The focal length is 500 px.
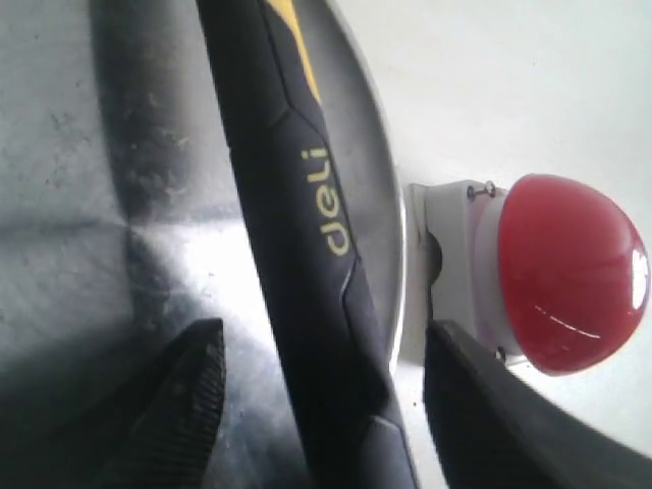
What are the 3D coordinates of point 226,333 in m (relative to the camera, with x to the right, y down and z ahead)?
(-0.028, 0.032, 0.144)

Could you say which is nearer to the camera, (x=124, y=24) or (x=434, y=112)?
(x=124, y=24)

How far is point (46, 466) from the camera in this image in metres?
0.061

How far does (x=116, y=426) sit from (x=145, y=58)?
9.3 cm

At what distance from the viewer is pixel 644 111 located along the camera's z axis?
23.35 inches

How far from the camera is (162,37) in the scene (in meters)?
0.133

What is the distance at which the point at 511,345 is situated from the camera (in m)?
0.206

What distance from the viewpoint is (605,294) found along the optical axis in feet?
0.652

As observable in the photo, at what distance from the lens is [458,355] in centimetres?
9.8

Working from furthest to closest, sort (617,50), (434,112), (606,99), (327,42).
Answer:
(617,50) → (606,99) → (434,112) → (327,42)

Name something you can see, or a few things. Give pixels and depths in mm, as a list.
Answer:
- hammer (307, 225): 94 mm

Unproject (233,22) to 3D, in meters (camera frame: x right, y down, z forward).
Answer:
(-0.018, -0.039, 0.098)

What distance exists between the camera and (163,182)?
5.28 inches

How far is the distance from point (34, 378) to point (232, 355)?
5.1 cm

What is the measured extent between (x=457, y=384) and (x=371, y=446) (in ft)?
0.067

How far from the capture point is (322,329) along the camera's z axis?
9.2 cm

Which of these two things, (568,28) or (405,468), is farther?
(568,28)

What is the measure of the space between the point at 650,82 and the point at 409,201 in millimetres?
577
